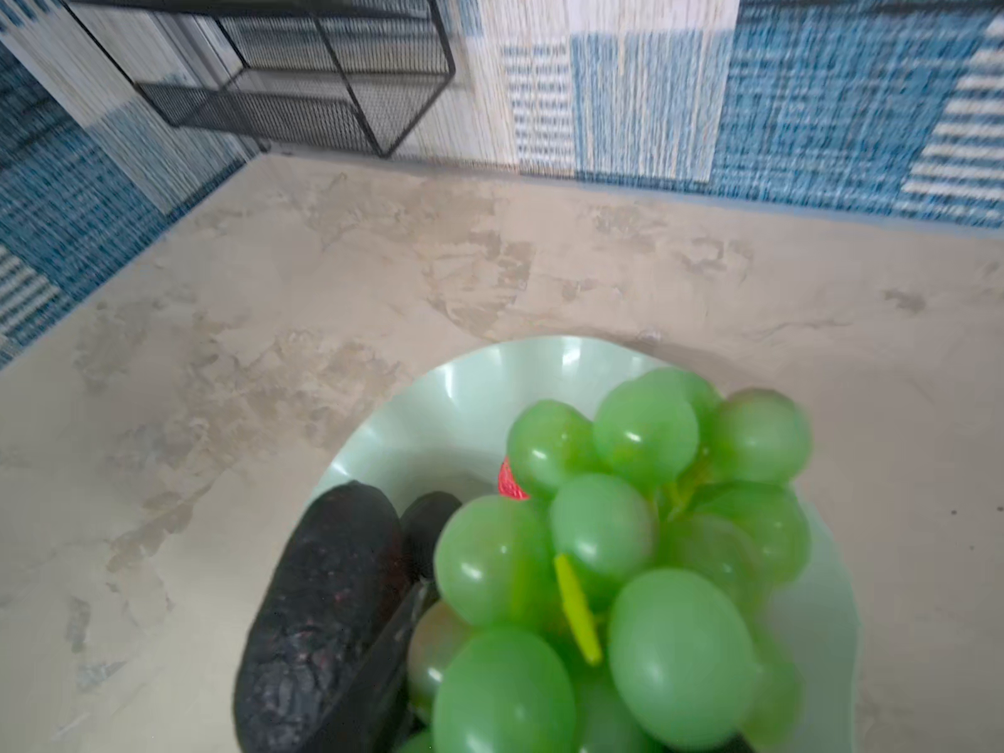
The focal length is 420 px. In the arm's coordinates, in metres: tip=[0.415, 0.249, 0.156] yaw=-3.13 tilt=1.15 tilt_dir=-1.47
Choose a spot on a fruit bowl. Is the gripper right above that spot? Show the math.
Fruit bowl: at (430, 440)
Going straight down, the gripper lands at: (575, 674)
Offset right in the picture ≈ -0.069 m
Offset up in the picture ≈ 0.099 m
Picture right, in the arm's axes = (cos(yaw), sin(yaw)) = (cos(-3.13), sin(-3.13)) = (-1.000, -0.012)
Picture up, in the arm's axes = (-sin(yaw), cos(yaw)) = (0.012, -1.000)
Move = offset right × picture right + offset up × picture up = -0.069 × (-1.000, -0.012) + 0.099 × (0.012, -1.000) = (0.070, -0.098) m
Target = tip + move = (0.415, 0.249) + (0.070, -0.098) = (0.485, 0.151) m
Length of the move = √(0.070² + (-0.098)²) = 0.120 m
Lined up (within 0.02 m)? 0.120 ≥ 0.02, so no
